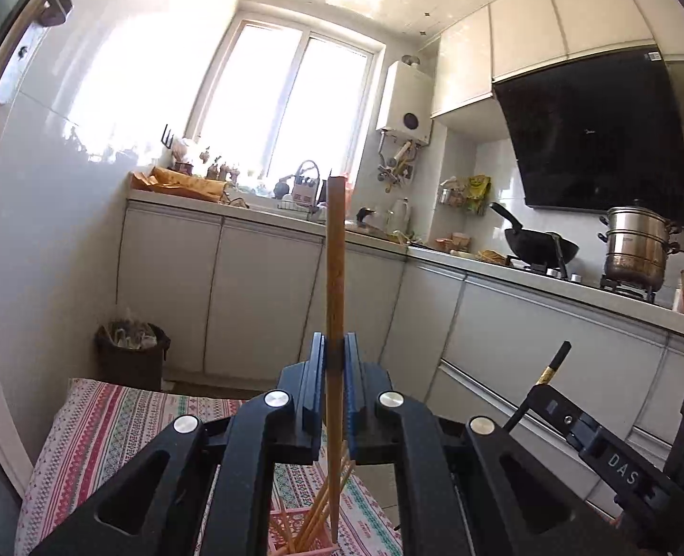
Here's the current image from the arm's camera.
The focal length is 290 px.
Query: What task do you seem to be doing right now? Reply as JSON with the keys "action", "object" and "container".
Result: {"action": "picking up or placing", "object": "wooden chopstick", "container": "pink basket"}
Query: is the black wok seen at (538, 247) further away than 70 in from cam
(Y/N)
Result: N
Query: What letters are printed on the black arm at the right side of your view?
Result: DAS
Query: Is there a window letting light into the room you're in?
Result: Yes, above the counter.
Query: What's the as-the-crow-flies distance from the black wok seen at (538, 247) to the dark waste bin seen at (130, 356)?
Result: around 54.9 in
